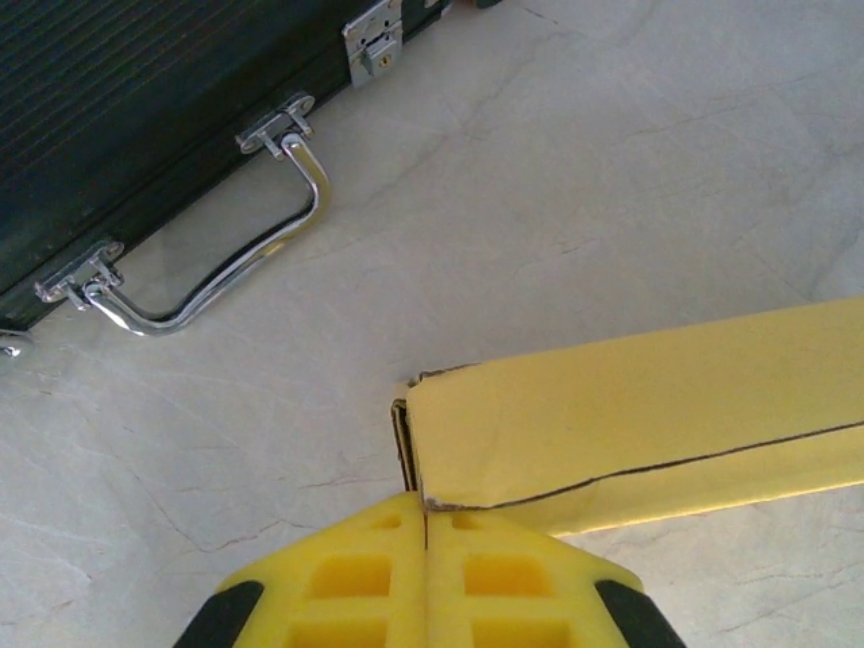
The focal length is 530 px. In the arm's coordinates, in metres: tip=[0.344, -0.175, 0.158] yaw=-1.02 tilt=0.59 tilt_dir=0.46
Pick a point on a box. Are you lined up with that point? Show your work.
Box: at (731, 412)
Where the gripper would land: (406, 450)
Gap right in the image ≈ 0.051 m
Gap up in the image ≈ 0.019 m
Image right, in the arm's axes = (cos(yaw), sin(yaw)) = (cos(-1.02), sin(-1.02)) = (0.523, -0.852)
Image up, in the arm's axes = (-sin(yaw), cos(yaw)) = (0.852, 0.523)
Move = gap right × image right + gap up × image up = 0.051 × (0.523, -0.852) + 0.019 × (0.852, 0.523) = (0.043, -0.034) m
New position = tip + move = (0.344, -0.175) + (0.043, -0.034) = (0.387, -0.209) m
Distance to move = √(0.043² + (-0.034)²) = 0.055 m
Lined up (within 0.02 m)? 0.055 ≥ 0.02, so no
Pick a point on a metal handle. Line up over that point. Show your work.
Metal handle: at (100, 290)
Where the gripper would land: (406, 450)
Gap right in the image ≈ -0.119 m
Gap up in the image ≈ 0.064 m
Image right, in the arm's axes = (cos(yaw), sin(yaw)) = (cos(-1.02), sin(-1.02)) = (0.523, -0.852)
Image up, in the arm's axes = (-sin(yaw), cos(yaw)) = (0.852, 0.523)
Move = gap right × image right + gap up × image up = -0.119 × (0.523, -0.852) + 0.064 × (0.852, 0.523) = (-0.008, 0.135) m
New position = tip + move = (0.344, -0.175) + (-0.008, 0.135) = (0.336, -0.040) m
Distance to move = √((-0.008)² + 0.135²) = 0.135 m
Lined up already (within 0.02 m)? 0.135 ≥ 0.02, so no
